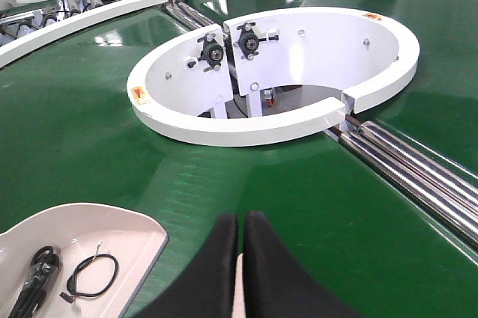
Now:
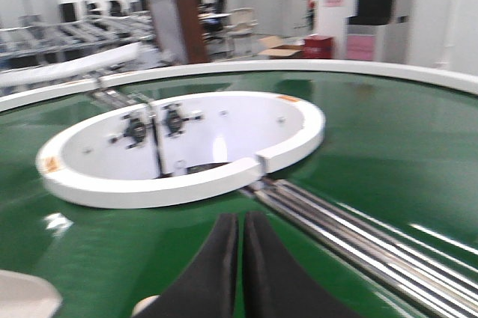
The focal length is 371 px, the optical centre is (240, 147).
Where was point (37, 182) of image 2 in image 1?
[129, 112]
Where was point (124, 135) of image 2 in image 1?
[201, 58]
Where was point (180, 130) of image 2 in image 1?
[256, 51]
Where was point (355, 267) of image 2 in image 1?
[449, 228]
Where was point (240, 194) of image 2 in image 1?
[325, 135]
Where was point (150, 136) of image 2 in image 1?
[226, 57]
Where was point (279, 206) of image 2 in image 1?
[367, 152]
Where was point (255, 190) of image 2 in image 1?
[341, 132]
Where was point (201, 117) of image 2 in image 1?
[277, 37]
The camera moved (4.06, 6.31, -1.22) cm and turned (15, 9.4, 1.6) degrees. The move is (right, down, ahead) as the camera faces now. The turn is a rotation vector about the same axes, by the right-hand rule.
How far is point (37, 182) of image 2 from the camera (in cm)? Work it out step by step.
Match in image 1: (129, 112)
Lens distortion: small
Without the rotation = (129, 112) rotated by (-15, -9.4, -1.6) degrees = (57, 215)
Parallax in y = 215 - 182 = 33 px
Pixels from centre = 215 - 147 = 68 px
Depth = (focal length * move down - pixels from centre * move ahead) / parallax = (371 * 6.31 - 68 * (-1.22)) / 33 = (2341.01 - (-82.96)) / 33 = 2423.97 / 33 = 73.5 cm
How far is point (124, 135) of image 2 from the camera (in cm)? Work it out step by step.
Match in image 1: (201, 58)
Lens distortion: small
Without the rotation = (201, 58) rotated by (-15, -9.4, -1.6) degrees = (138, 158)
Parallax in y = 158 - 135 = 23 px
Pixels from centre = 158 - 147 = 11 px
Depth = (focal length * move down - pixels from centre * move ahead) / parallax = (371 * 6.31 - 11 * (-1.22)) / 23 = (2341.01 - (-13.42)) / 23 = 2354.43 / 23 = 102.4 cm
